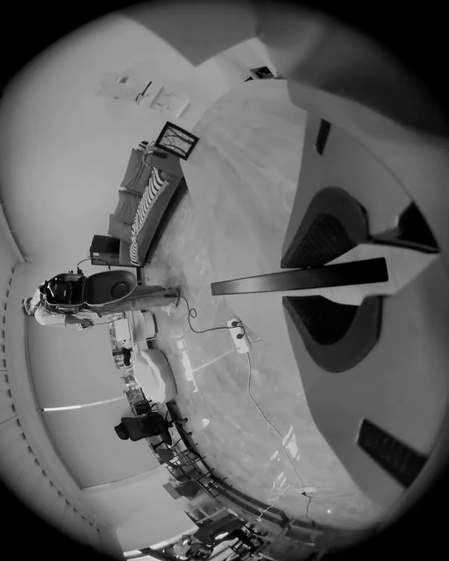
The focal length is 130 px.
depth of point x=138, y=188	132 cm.
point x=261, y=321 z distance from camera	22 cm.
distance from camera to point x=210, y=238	32 cm.
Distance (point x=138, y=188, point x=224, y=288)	198 cm.
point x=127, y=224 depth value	171 cm.
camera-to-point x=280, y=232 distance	20 cm.
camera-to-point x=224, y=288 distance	14 cm.
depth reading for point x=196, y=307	117 cm.
